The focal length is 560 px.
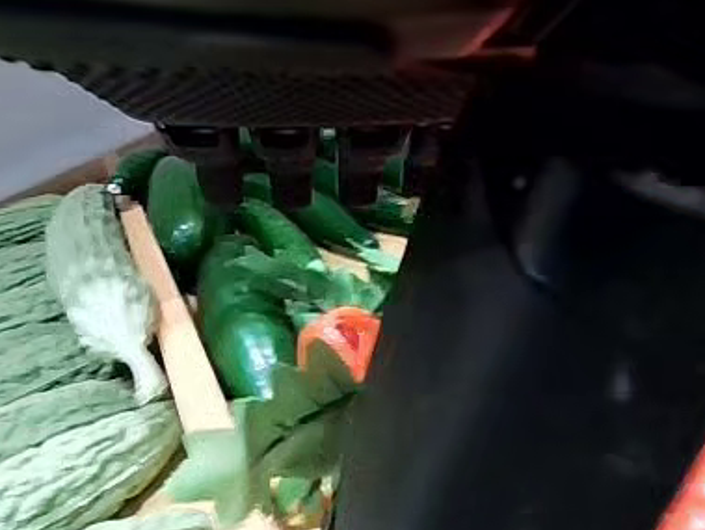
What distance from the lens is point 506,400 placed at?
5.4cm

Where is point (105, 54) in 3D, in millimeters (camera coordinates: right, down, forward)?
(-28, -23, 61)

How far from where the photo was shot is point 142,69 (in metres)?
0.067

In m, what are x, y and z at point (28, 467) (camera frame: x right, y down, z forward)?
(-0.124, 0.078, 0.209)

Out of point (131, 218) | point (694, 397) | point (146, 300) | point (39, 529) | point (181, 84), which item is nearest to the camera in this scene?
point (694, 397)

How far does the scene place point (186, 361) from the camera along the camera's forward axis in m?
0.219

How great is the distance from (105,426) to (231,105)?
0.186 metres

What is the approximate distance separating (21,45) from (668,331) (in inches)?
2.72

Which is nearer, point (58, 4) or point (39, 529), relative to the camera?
point (58, 4)

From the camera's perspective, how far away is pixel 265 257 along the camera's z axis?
0.912ft

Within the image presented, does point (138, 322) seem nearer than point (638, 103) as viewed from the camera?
No

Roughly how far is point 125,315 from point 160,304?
0.018 meters

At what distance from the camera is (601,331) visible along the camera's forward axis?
0.164 ft

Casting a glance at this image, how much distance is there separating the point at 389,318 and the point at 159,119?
0.050 metres

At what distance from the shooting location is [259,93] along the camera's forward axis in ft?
0.248

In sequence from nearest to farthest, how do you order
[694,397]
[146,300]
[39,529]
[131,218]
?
[694,397], [39,529], [146,300], [131,218]

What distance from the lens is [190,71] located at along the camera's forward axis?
6.7 cm

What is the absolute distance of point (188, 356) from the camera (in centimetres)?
22.2

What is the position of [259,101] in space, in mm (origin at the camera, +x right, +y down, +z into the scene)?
(-13, -23, 78)

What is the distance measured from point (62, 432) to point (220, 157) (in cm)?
17.2

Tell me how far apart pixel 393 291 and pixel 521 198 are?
0.075ft

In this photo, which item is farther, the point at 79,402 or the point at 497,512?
the point at 79,402

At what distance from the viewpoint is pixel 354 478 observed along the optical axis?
0.074 metres
